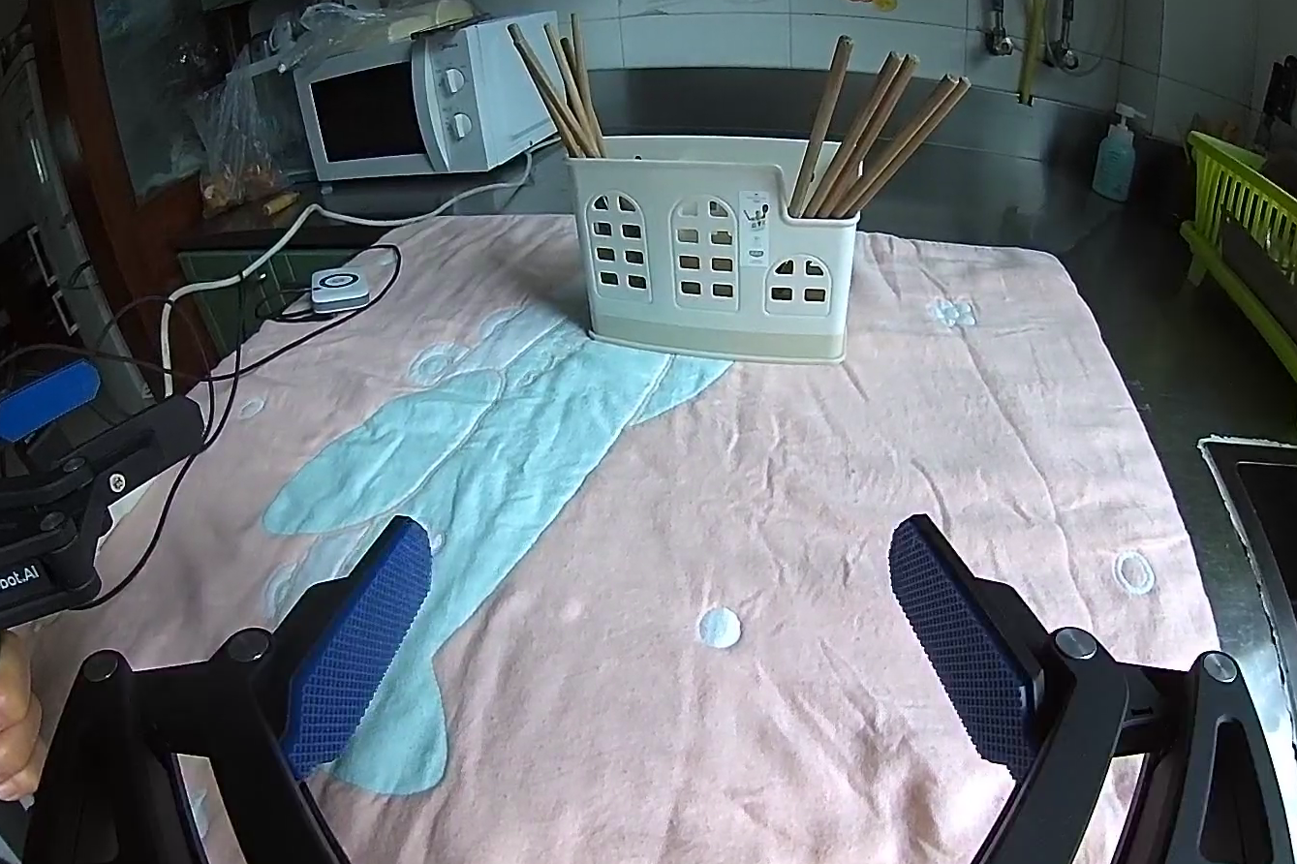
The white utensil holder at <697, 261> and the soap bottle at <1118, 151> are 84.3 centimeters apart.
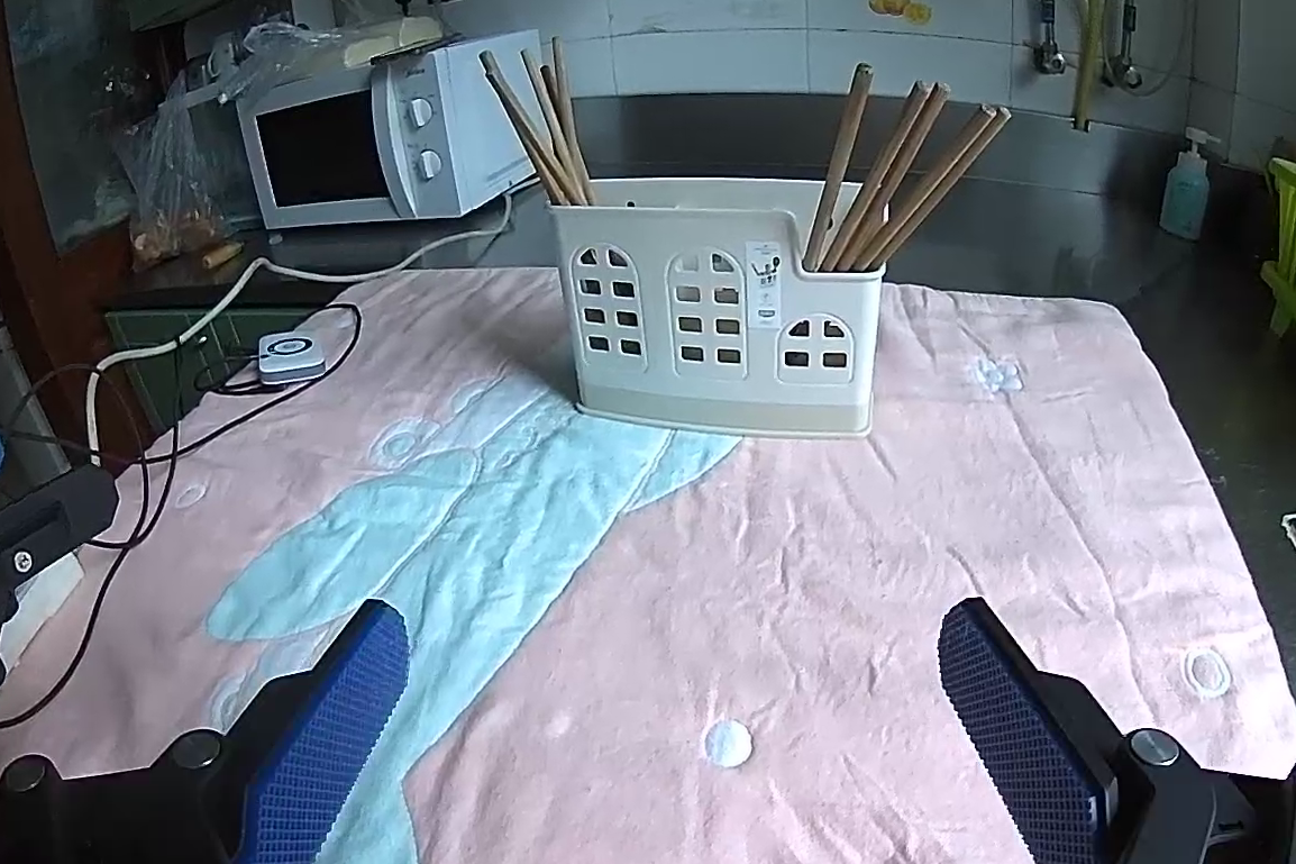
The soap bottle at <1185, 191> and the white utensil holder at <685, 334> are 84.6 centimeters apart.
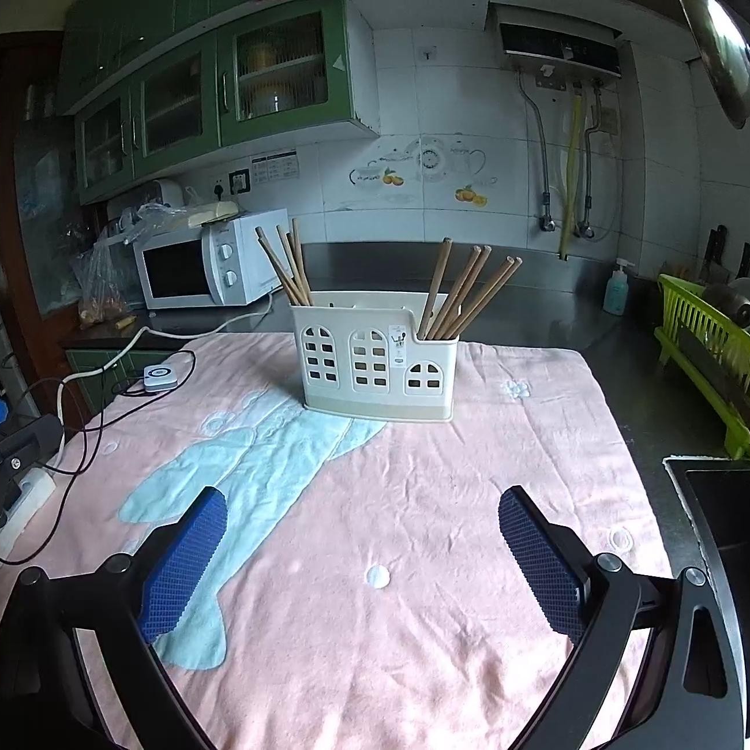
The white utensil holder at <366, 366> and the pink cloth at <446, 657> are 31.0 centimeters apart.
